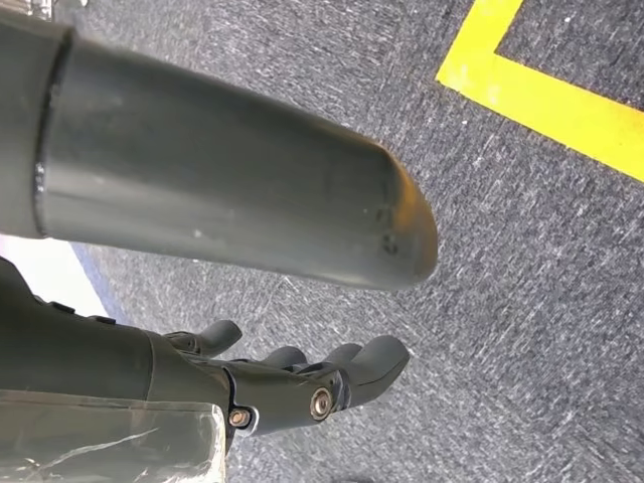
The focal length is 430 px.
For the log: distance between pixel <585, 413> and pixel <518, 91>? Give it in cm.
41.5 centimeters.

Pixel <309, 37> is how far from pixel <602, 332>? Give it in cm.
64.8 centimeters.

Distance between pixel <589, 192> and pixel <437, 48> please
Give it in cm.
28.6 centimeters.

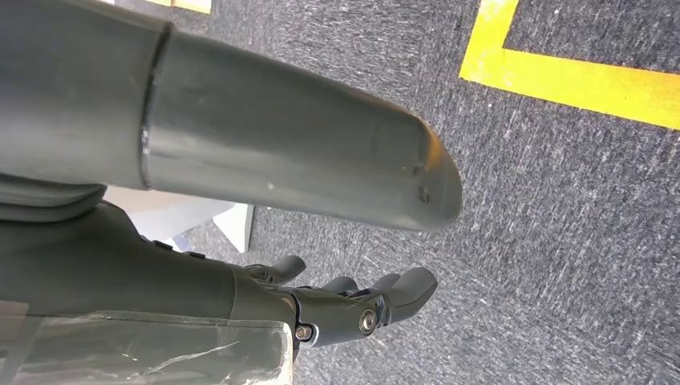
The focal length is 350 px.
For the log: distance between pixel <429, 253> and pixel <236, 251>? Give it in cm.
84.1 centimeters.

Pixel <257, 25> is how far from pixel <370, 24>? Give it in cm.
45.6 centimeters.

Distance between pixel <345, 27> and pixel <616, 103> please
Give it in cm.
56.4 centimeters.

